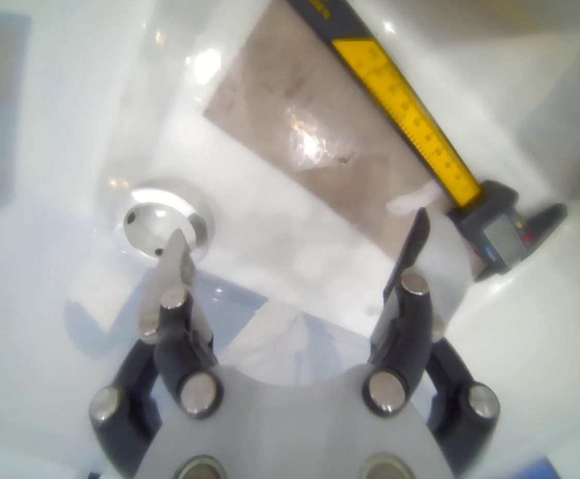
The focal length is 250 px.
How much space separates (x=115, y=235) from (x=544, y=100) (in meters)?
0.25

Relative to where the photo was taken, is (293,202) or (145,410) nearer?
(145,410)

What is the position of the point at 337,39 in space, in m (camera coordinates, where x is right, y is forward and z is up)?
(0.018, 0.092, 0.079)

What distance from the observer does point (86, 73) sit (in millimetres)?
101

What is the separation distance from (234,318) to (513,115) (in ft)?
0.69

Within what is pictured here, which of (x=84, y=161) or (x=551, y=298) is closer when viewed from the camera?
(x=84, y=161)

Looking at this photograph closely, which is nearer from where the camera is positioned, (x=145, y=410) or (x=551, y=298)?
(x=145, y=410)

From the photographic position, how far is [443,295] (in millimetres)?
80

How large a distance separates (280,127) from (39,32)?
0.11 metres

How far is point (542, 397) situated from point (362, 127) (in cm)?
47.8

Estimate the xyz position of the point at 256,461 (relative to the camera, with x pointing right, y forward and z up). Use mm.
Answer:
(-7, 50, -45)

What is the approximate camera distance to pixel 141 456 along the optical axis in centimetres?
6.2

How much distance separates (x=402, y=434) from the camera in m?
0.05

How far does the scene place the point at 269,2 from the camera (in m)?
0.09

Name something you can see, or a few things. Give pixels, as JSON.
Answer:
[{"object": "small clear bag", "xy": [310, 142]}]

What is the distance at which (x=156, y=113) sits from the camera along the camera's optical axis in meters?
0.11

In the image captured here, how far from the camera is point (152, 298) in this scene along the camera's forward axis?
0.293 feet

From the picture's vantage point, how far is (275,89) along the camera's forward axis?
0.11 m
